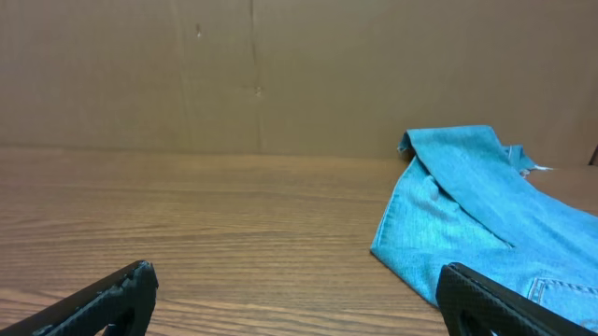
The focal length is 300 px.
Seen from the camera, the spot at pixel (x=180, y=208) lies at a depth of 46.0 cm.
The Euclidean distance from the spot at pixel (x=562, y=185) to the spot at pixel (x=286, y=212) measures 48.9 cm.
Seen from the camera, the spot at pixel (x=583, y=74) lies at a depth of 53.1 cm.
